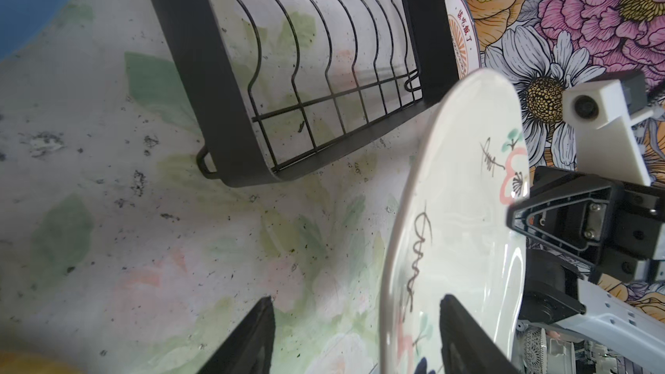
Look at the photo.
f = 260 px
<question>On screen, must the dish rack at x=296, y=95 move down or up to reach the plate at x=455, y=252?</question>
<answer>Down</answer>
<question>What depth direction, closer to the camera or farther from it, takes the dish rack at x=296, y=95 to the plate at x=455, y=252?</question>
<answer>Closer</answer>
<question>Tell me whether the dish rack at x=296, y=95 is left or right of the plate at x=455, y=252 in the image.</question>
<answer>Left</answer>
